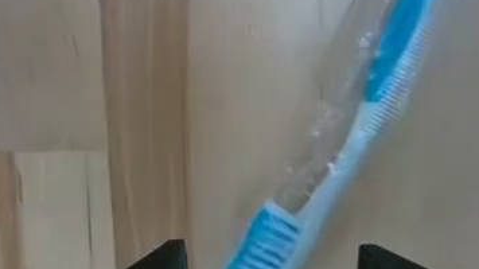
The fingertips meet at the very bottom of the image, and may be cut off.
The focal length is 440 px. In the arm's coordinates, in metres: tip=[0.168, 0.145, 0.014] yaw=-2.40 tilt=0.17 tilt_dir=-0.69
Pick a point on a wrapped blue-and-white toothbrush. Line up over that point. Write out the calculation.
Wrapped blue-and-white toothbrush: pixel (331, 194)
Going straight down, the gripper lands at: (272, 251)
Error right in the image ≈ 0.015 m
Error up in the image ≈ 0.015 m
Image right, in the arm's axes = (cos(yaw), sin(yaw)) = (cos(-2.40), sin(-2.40)) = (-0.737, -0.675)
Image up, in the arm's axes = (-sin(yaw), cos(yaw)) = (0.675, -0.737)
Move = error right × image right + error up × image up = 0.015 × (-0.737, -0.675) + 0.015 × (0.675, -0.737) = (-0.001, -0.021) m
Target = tip + move = (0.168, 0.145) + (-0.001, -0.021) = (0.167, 0.124) m
Length of the move = √((-0.001)² + (-0.021)²) = 0.021 m
Lined up before the move (within 0.02 m)? 0.021 ≥ 0.02, so no
